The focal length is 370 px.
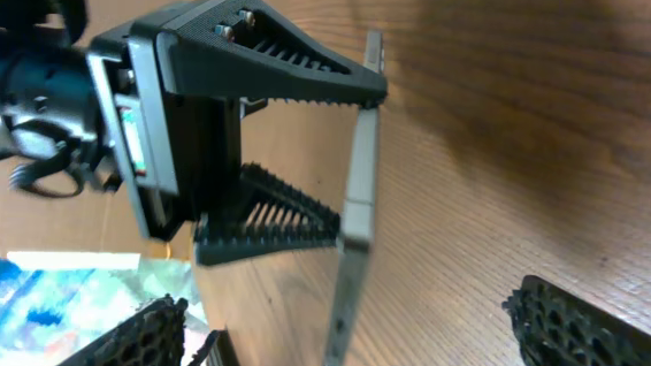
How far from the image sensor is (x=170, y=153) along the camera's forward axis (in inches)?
5.62

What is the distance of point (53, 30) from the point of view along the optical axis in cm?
18.2

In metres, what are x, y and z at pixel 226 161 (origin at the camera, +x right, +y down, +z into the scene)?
(-0.053, -0.011, 0.203)

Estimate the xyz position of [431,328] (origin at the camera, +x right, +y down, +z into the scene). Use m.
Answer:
(0.066, 0.090, 0.228)

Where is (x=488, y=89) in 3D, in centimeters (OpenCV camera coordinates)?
(9.5, -5.4, 21.4)

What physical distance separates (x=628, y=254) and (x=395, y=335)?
0.153 m

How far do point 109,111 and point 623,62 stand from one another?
208 millimetres

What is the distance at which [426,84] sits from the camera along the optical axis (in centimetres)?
26.0

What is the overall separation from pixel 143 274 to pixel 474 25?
881 mm

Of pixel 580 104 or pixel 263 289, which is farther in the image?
pixel 263 289

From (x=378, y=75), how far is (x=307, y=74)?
0.032 m

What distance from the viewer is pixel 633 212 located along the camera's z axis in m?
0.146

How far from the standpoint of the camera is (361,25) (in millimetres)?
342

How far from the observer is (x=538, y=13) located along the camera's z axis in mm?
192

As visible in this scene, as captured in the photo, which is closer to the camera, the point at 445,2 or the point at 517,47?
the point at 517,47

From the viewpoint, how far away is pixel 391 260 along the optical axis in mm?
268

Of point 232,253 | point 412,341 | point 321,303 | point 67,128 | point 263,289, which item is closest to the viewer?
point 67,128

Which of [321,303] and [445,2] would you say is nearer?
[445,2]

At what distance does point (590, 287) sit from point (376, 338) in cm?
15.5

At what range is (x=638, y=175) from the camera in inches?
5.74

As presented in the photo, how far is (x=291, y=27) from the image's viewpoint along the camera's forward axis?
0.154 m

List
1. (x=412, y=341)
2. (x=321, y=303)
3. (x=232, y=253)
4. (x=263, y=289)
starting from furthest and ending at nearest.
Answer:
(x=263, y=289), (x=321, y=303), (x=412, y=341), (x=232, y=253)
